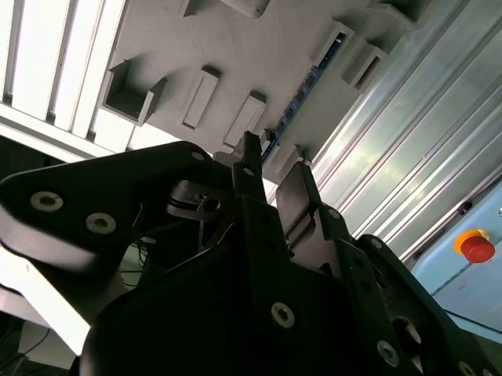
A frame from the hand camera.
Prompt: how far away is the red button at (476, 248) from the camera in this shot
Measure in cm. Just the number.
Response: 32.4

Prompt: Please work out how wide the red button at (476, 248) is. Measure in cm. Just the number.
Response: 2.8

